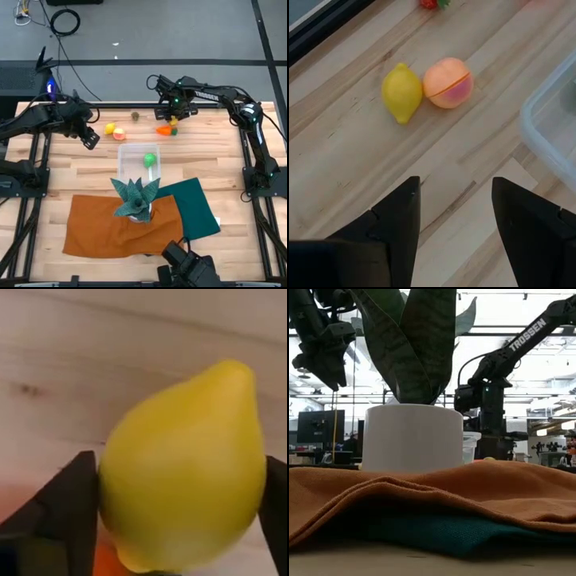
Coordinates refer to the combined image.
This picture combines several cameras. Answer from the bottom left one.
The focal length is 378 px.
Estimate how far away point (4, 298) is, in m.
0.113
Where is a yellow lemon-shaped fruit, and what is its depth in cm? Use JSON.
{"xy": [181, 466], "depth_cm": 8.8}
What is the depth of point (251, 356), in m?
0.113
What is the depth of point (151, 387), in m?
0.119
